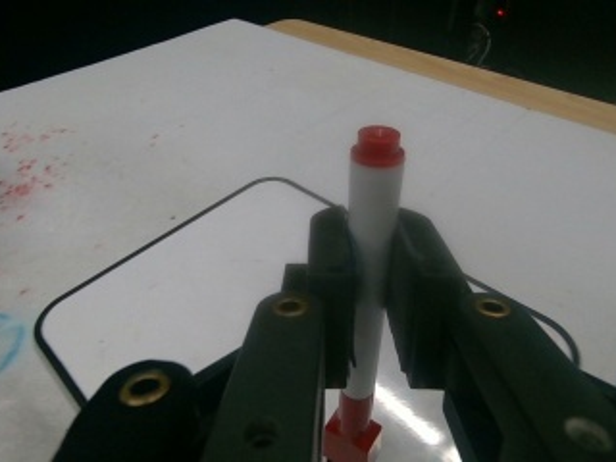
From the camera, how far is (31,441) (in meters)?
0.165

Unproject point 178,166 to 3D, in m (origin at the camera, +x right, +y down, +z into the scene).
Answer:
(-0.091, -0.046, 0.300)

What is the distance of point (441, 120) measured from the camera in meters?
0.331

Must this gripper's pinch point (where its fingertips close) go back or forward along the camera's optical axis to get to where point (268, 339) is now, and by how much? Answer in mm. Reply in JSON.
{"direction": "back", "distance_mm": 46}

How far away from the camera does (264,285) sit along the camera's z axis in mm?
210

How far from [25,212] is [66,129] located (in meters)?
0.106

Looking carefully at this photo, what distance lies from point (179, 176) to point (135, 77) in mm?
189

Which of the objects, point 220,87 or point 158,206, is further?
point 220,87

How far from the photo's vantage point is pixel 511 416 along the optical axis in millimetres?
52

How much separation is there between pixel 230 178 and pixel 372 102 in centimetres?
15.0

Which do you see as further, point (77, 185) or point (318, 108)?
point (318, 108)

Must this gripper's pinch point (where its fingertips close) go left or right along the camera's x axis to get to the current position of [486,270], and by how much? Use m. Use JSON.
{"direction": "right", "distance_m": 0.077}

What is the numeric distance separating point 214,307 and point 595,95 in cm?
168.5

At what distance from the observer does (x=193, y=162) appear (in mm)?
303

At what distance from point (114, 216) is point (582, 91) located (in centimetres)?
169.0

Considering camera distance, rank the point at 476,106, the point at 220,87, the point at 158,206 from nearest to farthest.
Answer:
1. the point at 158,206
2. the point at 476,106
3. the point at 220,87

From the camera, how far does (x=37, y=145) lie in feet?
1.088

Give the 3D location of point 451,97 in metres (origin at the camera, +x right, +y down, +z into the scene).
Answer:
(0.126, -0.118, 0.360)

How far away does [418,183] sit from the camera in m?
0.270

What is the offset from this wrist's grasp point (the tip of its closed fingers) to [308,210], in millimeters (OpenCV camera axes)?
(-14, -21, 140)

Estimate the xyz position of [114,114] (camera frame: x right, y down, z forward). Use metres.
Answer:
(-0.164, -0.099, 0.364)

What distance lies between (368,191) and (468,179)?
8.20 inches

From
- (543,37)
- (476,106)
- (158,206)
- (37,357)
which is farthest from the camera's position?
(543,37)

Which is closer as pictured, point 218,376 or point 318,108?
point 218,376

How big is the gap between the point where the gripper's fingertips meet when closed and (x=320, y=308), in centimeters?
4.1

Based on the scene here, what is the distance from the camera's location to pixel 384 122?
1.088 ft

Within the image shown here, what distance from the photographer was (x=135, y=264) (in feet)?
0.743
